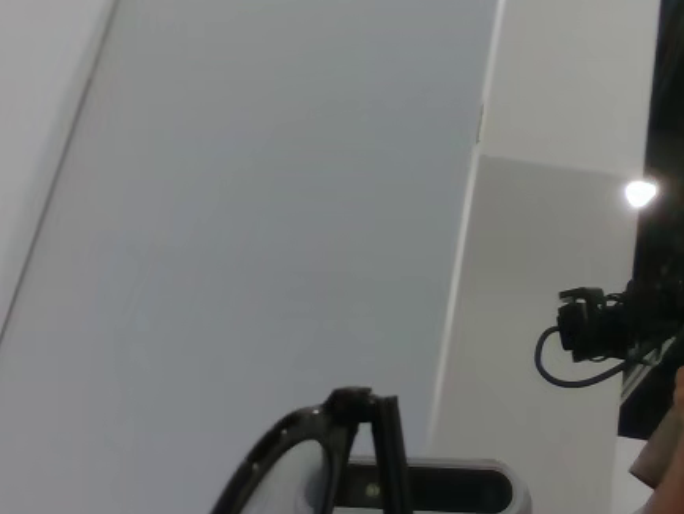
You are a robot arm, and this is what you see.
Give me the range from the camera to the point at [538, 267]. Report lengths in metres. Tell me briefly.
Estimated at 2.039 m.

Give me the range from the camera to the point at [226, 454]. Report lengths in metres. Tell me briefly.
Estimated at 0.774 m.

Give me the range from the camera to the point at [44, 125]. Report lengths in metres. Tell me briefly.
Estimated at 0.863 m.

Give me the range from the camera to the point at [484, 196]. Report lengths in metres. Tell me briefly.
Estimated at 2.112 m.

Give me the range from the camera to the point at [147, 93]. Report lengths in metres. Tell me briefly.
Estimated at 0.923 m.

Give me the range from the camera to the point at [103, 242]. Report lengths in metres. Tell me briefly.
Estimated at 0.860 m.

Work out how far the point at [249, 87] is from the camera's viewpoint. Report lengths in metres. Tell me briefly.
Approximately 0.921 m.

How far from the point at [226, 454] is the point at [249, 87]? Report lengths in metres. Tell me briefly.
approx 0.353 m

